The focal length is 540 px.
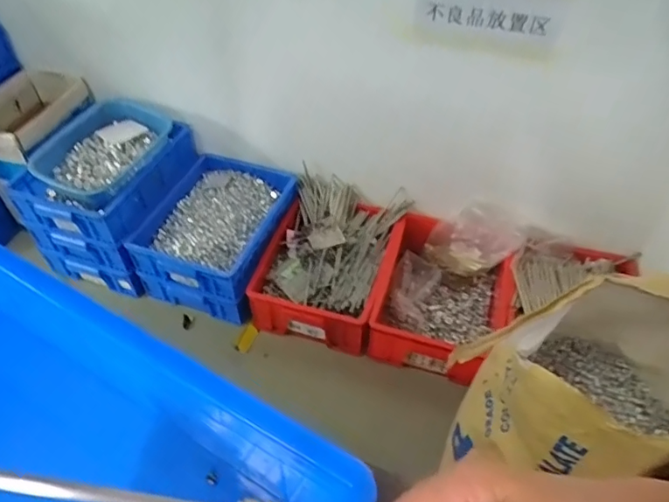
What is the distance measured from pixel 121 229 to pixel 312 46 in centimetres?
70.2

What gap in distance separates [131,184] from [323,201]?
0.531 m

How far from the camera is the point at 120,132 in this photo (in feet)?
5.082

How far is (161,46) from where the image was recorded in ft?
5.571

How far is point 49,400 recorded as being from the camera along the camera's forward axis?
45.8 centimetres

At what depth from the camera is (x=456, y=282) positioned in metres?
1.488

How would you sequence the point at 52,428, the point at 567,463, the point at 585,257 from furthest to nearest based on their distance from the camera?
the point at 585,257, the point at 567,463, the point at 52,428

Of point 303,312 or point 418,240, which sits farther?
point 418,240

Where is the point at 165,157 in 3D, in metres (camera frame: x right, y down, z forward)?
(-0.484, -0.267, 1.539)

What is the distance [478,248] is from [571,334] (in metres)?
0.489

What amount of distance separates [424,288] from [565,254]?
1.252 feet

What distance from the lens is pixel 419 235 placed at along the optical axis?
1.540 metres

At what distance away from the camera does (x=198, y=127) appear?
1954 millimetres

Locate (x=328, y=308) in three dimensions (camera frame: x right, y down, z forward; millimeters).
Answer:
(-15, 145, 1353)

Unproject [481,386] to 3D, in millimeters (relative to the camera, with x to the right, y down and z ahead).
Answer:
(266, 245, 972)

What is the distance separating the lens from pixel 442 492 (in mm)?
274

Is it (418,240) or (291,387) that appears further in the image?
(418,240)

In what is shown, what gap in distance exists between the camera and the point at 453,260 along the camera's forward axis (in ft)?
4.945

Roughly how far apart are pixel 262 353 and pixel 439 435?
1.585 feet

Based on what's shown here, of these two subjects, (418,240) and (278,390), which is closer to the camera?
(278,390)

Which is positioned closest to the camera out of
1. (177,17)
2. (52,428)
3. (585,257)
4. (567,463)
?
(52,428)

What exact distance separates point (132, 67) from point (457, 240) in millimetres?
1212

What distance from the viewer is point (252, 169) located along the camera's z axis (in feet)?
5.320
